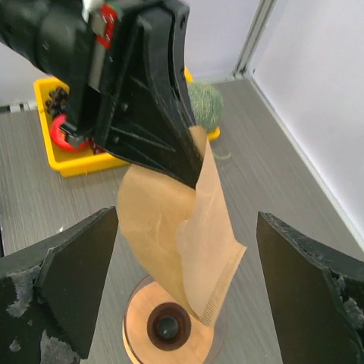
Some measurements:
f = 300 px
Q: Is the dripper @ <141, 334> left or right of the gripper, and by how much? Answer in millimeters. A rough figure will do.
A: 60 to the left
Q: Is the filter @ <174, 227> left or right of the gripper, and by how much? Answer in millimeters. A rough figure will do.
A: 9 to the left
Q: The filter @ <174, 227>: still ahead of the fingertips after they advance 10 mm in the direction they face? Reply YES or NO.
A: YES
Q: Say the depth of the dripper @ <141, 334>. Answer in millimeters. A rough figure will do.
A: 373
